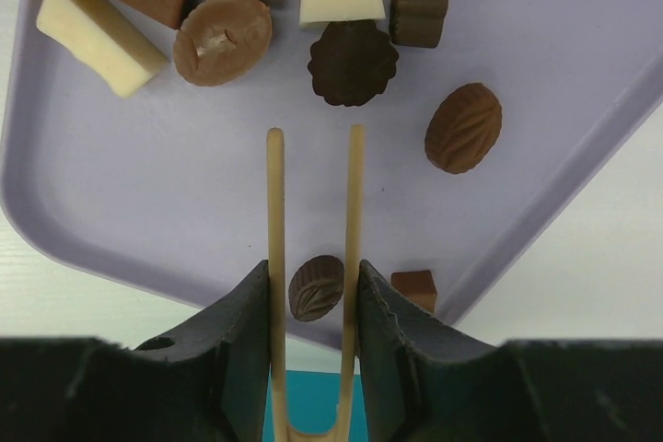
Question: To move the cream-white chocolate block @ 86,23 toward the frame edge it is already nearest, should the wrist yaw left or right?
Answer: Right

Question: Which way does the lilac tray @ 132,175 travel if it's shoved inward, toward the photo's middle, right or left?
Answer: Right

